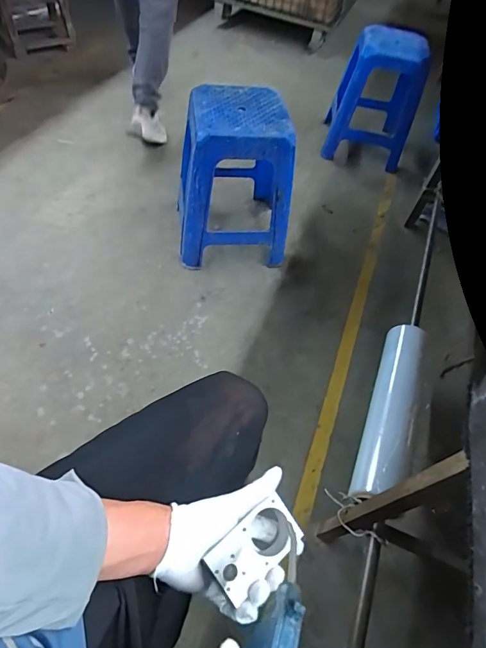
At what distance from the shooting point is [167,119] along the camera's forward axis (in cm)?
142.8

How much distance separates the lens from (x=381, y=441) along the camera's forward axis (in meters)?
0.809

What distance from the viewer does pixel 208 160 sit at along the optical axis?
0.985m

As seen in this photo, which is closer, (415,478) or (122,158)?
(415,478)

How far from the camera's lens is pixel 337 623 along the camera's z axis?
0.805m

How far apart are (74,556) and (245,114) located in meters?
0.967

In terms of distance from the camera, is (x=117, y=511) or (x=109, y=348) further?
(x=109, y=348)

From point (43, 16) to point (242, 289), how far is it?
1.378 m

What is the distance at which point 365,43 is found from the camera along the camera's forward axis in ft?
3.911

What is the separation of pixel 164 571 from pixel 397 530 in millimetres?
545

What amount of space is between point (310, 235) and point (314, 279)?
0.554ft

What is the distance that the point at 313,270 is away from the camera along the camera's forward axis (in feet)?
4.117

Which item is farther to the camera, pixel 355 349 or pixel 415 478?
pixel 355 349

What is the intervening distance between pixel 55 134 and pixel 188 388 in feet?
4.525

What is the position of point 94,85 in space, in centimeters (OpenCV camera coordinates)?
(-59.1, -95.2, 161.0)

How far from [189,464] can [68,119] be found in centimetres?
143.9

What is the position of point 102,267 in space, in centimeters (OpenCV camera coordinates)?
(-43.9, -17.7, 126.1)

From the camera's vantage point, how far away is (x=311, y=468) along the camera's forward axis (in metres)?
0.970

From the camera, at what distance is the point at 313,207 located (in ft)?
4.498

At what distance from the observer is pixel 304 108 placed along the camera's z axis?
68.51 inches

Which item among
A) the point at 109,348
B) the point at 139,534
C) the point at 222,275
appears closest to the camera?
the point at 139,534

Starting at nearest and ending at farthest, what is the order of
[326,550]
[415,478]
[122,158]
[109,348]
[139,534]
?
[139,534] → [415,478] → [326,550] → [109,348] → [122,158]

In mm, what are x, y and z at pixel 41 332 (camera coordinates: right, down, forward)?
(-540, 22, 1086)
